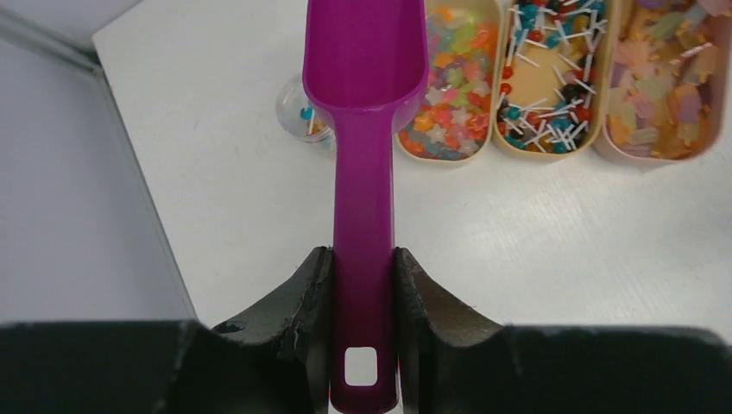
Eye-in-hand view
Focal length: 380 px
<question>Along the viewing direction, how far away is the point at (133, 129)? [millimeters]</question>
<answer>538 millimeters</answer>
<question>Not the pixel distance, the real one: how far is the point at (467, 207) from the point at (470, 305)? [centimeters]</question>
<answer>11.1 centimeters</answer>
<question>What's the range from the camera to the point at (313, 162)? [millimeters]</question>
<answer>471 millimeters</answer>
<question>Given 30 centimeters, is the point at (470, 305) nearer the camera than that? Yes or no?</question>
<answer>no</answer>
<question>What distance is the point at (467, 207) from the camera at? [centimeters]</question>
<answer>42.8 centimeters</answer>
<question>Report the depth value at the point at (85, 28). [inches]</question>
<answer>21.4 inches</answer>
